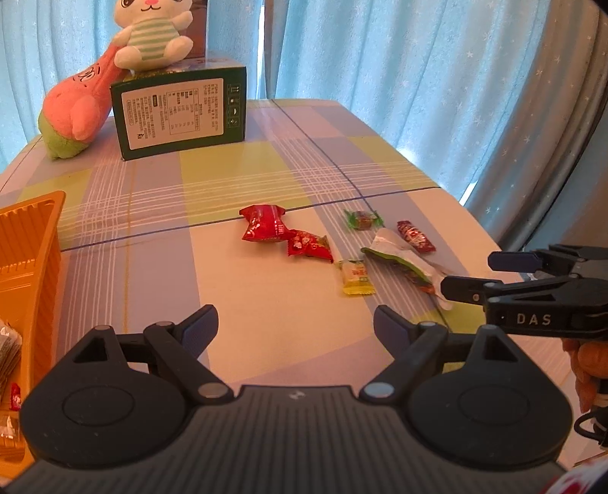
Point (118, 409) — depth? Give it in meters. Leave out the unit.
0.046
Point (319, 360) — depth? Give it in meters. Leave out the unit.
0.214
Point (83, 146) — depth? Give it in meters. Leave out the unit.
0.378
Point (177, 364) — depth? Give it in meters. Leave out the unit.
0.068
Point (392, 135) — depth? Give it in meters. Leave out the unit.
0.793
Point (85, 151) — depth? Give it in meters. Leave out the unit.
0.390
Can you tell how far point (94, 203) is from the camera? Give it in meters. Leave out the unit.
0.303
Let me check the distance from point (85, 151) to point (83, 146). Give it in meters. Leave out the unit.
0.014
